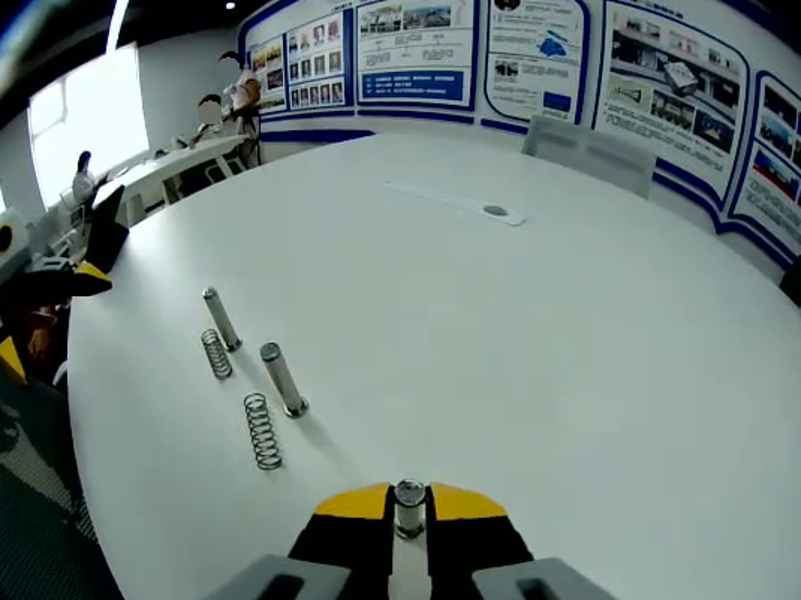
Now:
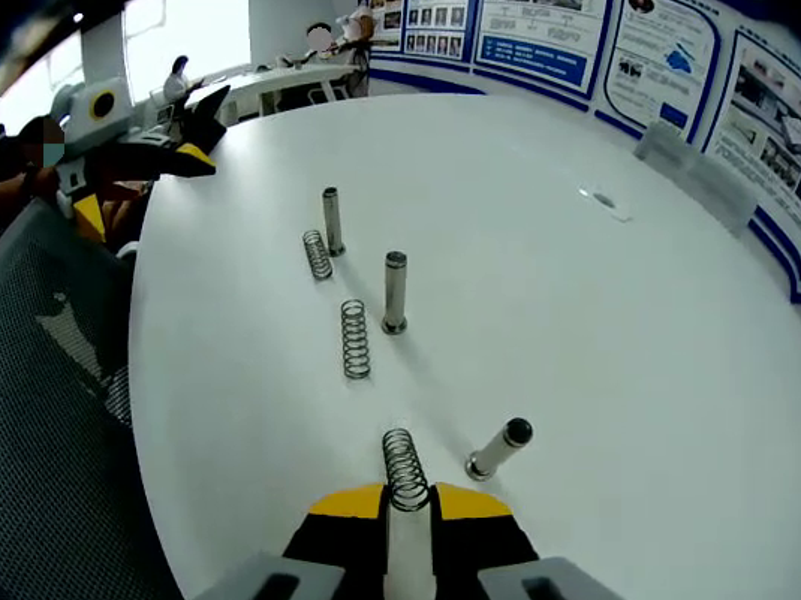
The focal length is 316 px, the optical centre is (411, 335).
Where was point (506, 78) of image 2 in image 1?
[390, 112]
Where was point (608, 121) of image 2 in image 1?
[495, 127]
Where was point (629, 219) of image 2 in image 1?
[524, 220]
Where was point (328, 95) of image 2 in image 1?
[224, 170]
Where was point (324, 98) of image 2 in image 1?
[221, 174]
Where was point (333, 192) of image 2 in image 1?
[212, 292]
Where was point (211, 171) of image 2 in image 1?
[110, 286]
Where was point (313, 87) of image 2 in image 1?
[209, 165]
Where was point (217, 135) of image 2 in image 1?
[120, 239]
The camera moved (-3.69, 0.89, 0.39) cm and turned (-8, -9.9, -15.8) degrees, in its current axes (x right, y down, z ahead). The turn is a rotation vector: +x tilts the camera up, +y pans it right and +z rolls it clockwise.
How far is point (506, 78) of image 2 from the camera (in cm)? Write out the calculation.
Match in image 1: (390, 112)
Lens distortion: too large to triangulate
Estimated depth: about 179.8 cm
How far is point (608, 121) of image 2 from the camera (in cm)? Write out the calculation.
Match in image 1: (495, 127)
Lens distortion: too large to triangulate
Estimated depth: about 140.1 cm
